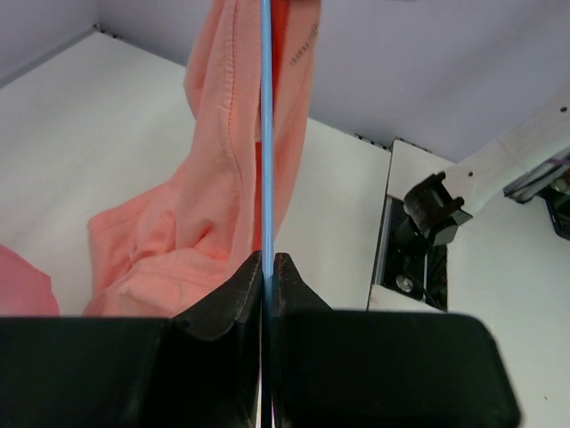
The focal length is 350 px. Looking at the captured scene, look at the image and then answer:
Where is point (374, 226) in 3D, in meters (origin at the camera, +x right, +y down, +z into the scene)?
(0.165, 0.014, 0.618)

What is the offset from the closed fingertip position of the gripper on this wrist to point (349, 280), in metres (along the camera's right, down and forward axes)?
(0.111, 0.077, 0.389)

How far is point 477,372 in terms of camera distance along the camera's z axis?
0.032m

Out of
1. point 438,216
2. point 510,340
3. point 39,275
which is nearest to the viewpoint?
point 39,275

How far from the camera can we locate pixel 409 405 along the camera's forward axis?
30mm

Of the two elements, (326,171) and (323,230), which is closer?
(323,230)

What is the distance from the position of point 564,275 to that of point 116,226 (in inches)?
31.44

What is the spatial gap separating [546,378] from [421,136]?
498 mm

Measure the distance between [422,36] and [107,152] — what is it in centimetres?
58.9

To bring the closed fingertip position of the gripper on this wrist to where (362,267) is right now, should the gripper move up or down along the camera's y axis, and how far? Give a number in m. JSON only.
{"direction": "down", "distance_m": 0.060}

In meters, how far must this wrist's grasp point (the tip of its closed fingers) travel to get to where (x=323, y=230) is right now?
0.442

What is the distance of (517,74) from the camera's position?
625 millimetres

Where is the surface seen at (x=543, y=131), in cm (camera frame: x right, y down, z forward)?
(30.7, -10.3, 40.3)

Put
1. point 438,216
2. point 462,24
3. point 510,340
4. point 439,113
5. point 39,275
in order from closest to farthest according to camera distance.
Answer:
1. point 39,275
2. point 438,216
3. point 510,340
4. point 462,24
5. point 439,113

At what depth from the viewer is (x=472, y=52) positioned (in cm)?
62.0

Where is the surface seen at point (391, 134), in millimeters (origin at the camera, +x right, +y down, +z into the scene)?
(249, -192, 785)

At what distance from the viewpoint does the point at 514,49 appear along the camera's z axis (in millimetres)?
599

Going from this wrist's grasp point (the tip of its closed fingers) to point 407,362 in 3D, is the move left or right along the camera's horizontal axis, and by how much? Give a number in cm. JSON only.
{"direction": "right", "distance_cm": 1.7}

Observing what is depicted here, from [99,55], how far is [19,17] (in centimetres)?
13.4

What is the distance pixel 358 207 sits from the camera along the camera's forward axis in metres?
0.637

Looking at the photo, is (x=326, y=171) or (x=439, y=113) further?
(x=439, y=113)

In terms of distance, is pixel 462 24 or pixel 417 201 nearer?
pixel 417 201

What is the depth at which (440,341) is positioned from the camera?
1.31 inches

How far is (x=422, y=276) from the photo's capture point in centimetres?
57.2

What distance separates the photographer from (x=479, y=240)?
0.661m

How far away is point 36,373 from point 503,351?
2.105ft

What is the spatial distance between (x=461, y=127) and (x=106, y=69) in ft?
2.428
